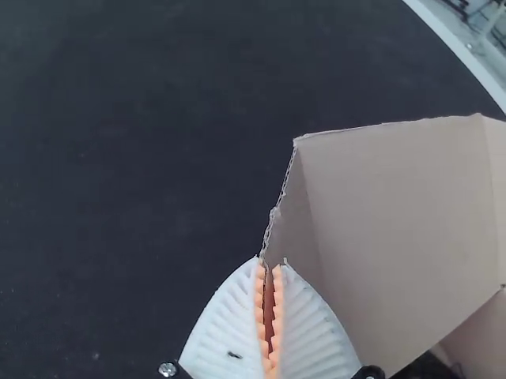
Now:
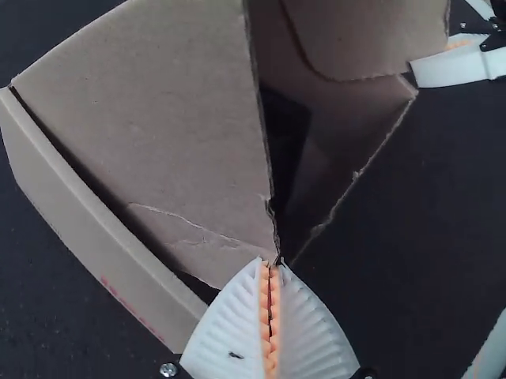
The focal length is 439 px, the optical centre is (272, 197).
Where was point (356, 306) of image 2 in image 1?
out of view
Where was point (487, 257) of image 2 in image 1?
out of view
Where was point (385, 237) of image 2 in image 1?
out of view
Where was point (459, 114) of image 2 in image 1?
out of view
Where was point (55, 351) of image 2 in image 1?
out of view
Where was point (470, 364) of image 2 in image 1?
out of view
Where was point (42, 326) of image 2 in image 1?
out of view
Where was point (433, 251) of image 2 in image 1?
out of view
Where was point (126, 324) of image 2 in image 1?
out of view
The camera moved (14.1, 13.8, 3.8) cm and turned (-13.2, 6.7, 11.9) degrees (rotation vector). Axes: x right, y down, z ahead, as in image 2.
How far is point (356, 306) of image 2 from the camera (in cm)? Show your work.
In image 1: out of view, so can't triangulate
Estimated depth ≈ 25.4 cm
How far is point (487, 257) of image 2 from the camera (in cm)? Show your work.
In image 1: out of view, so can't triangulate
Estimated depth ≈ 31.1 cm
